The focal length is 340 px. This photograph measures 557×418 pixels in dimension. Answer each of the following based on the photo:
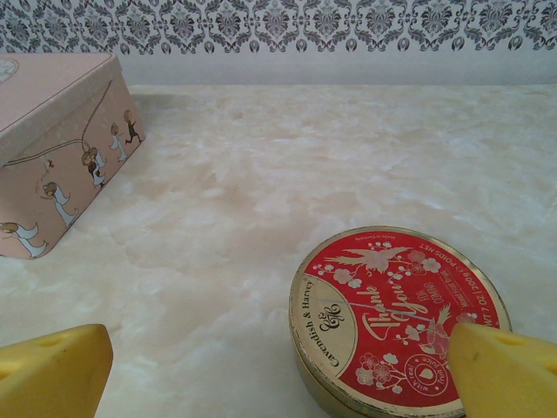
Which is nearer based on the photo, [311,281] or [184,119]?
[311,281]

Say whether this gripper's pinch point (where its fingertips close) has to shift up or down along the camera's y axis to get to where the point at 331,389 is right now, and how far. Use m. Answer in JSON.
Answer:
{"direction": "down", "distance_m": 0.036}

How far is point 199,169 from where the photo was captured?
0.32 metres

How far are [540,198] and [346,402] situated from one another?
22.8cm

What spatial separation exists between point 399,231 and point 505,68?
1.099 ft

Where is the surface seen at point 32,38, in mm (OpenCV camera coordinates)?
(-339, -240, 468)

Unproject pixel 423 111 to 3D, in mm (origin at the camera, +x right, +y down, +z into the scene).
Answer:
(154, -107, 363)

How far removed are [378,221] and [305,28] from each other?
27.5 cm

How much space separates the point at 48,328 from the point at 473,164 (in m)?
0.34

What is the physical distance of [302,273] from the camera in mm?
176

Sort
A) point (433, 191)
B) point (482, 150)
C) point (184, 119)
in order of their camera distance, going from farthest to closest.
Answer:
point (184, 119)
point (482, 150)
point (433, 191)

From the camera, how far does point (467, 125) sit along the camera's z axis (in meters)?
0.34

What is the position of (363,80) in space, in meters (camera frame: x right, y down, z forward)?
(0.107, -0.167, 0.431)

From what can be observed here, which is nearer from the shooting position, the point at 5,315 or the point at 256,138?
the point at 5,315

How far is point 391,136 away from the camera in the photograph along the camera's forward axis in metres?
0.33

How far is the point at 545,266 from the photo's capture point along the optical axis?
0.21 meters

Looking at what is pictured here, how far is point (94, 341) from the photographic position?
85mm

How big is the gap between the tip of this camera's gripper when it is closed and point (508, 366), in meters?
0.05

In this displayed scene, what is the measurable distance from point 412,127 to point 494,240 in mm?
154

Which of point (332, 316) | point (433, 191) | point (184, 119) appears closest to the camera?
point (332, 316)

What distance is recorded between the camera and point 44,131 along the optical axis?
23.8cm

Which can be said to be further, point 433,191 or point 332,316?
point 433,191

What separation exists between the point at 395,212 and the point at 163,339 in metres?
0.18

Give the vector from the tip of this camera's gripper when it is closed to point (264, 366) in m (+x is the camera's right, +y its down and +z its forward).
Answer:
(-0.008, 0.046, 0.088)

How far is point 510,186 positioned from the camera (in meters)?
0.27

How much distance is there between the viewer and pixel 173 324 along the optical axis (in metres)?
0.20

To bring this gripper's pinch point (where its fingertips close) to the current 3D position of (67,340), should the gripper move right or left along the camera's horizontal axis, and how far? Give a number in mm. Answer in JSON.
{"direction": "left", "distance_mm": 50}
